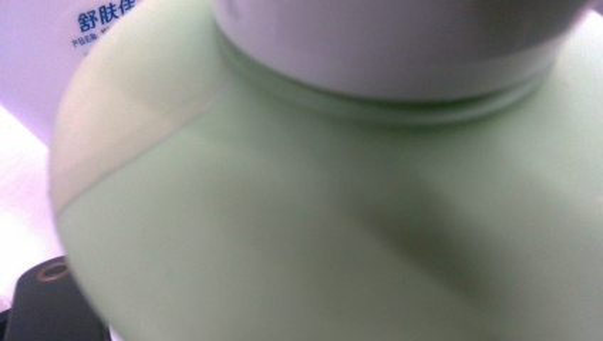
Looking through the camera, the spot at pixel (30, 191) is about 249 mm away.
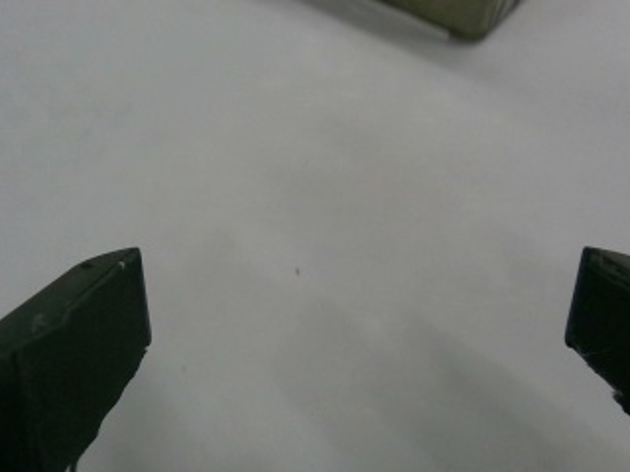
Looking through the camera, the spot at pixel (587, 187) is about 155 mm away.
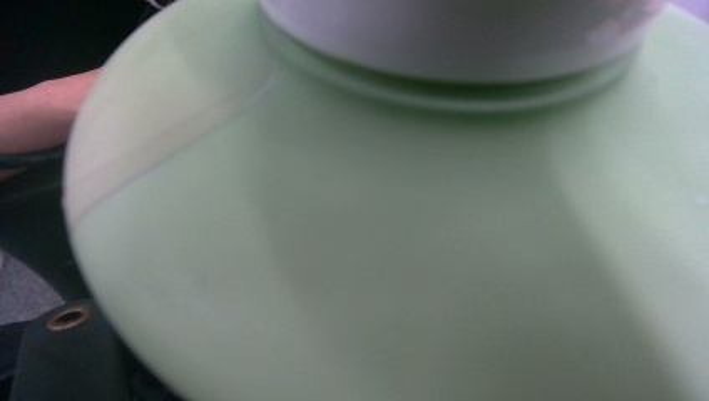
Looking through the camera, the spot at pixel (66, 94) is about 278 mm away.
